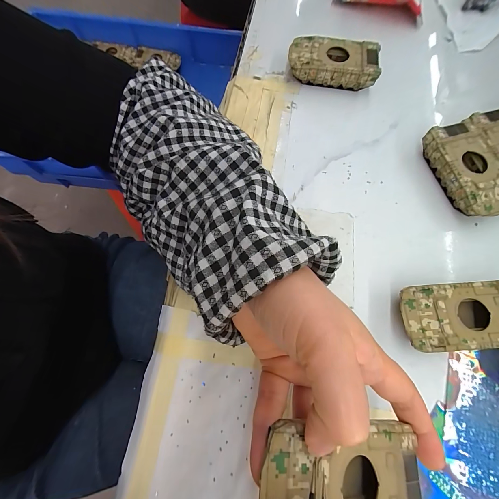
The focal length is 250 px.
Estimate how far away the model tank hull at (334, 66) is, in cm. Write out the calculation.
Edges: (288, 59), (381, 68)
Actual span ≈ 10.5 cm
Span in the image = sqrt((381 - 288)^2 + (68 - 59)^2) = 93 px
Depth = focal length * actual span / span in the image = 250 * 10.5 / 93 = 28.2 cm
